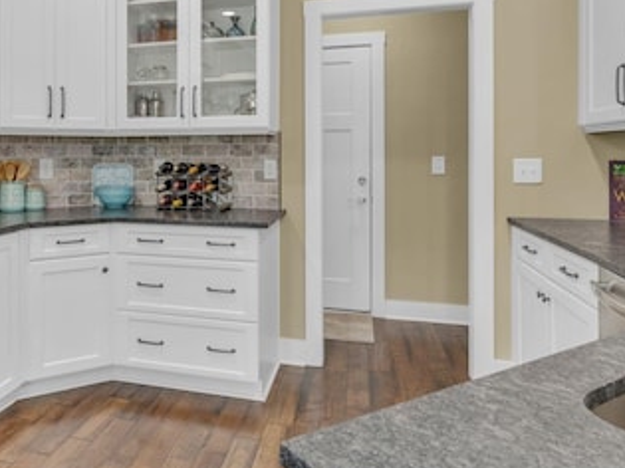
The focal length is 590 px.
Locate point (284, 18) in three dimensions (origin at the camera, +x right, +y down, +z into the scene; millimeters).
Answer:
(-164, -1271, 3379)

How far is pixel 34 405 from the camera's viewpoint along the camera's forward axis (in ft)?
9.09

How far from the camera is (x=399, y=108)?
455 centimetres

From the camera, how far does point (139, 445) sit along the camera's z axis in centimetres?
250

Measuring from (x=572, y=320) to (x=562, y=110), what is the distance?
1.25 m

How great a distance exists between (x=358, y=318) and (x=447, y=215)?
3.29ft

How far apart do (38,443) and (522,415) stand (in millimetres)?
2245

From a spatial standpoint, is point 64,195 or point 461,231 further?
point 461,231

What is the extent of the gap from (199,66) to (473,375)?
7.26 ft

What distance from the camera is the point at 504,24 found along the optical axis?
3.28 metres

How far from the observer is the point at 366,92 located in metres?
4.54

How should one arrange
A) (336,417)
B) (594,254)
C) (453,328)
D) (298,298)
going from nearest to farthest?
(594,254)
(336,417)
(298,298)
(453,328)

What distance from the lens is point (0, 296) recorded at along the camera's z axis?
254 cm

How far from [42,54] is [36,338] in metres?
1.50

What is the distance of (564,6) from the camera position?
3.23m

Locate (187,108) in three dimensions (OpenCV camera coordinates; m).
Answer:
(-0.69, -0.70, 3.15)

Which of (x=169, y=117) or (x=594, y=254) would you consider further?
(x=169, y=117)

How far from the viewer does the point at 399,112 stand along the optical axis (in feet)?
15.0

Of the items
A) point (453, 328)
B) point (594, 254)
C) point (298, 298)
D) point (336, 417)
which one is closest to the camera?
point (594, 254)

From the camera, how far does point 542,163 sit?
11.0ft

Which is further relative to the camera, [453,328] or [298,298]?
[453,328]

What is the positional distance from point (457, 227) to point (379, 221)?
534 millimetres

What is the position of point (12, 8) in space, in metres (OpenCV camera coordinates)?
(-1.58, -1.19, 2.76)
